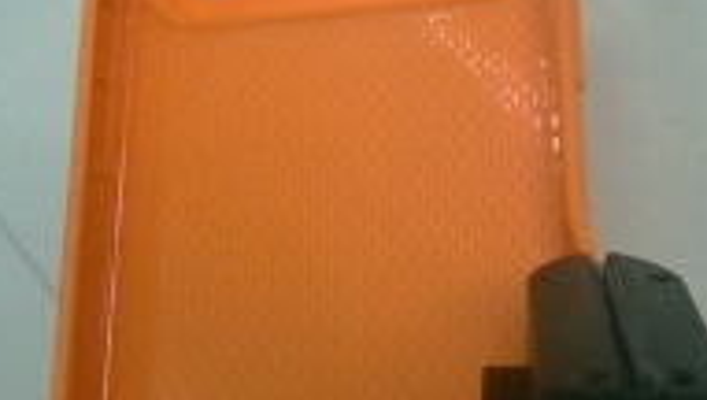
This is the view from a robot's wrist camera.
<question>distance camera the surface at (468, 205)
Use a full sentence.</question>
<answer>The distance from the camera to the surface at (468, 205) is 108mm.</answer>
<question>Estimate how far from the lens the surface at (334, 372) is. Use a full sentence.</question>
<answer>The camera sees the surface at (334, 372) at a depth of 101mm.</answer>
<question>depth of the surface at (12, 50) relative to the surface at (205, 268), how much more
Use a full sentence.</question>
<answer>The surface at (12, 50) is farther from the camera than the surface at (205, 268) by 85mm.</answer>
